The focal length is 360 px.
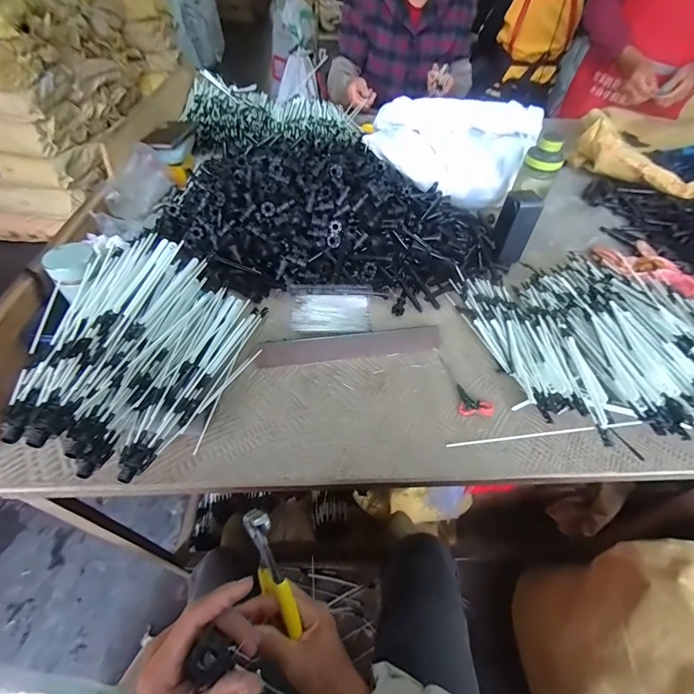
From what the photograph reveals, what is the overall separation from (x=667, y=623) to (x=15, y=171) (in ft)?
10.11

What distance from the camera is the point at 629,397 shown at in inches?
18.78

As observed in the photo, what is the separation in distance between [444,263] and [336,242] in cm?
20.6

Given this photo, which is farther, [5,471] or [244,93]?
[244,93]

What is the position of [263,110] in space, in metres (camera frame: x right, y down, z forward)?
(-0.247, -0.701, 1.075)

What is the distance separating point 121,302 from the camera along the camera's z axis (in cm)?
42.1

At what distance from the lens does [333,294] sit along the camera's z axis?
0.64 metres

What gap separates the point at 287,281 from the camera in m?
0.63

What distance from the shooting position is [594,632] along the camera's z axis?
0.66m

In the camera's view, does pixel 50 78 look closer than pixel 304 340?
No

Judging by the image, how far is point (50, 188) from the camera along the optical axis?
2.07 metres

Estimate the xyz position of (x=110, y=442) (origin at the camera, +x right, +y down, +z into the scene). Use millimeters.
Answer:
(-250, 101, 383)

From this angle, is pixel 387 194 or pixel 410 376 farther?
pixel 387 194

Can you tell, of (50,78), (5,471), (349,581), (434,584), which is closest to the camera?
(5,471)

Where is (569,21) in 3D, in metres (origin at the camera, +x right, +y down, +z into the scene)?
(1.168, -1.709, 1.900)

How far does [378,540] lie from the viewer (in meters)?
0.99

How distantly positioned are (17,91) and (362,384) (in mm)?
2361

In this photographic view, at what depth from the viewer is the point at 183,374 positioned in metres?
0.45

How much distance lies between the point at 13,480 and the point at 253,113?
102.7cm

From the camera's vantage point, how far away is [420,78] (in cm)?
138.7

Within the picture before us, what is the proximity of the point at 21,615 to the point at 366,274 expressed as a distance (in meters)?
1.33

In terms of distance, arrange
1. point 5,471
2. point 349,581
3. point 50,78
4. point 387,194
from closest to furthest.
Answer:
point 5,471
point 387,194
point 349,581
point 50,78

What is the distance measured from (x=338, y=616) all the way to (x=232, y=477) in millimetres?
795
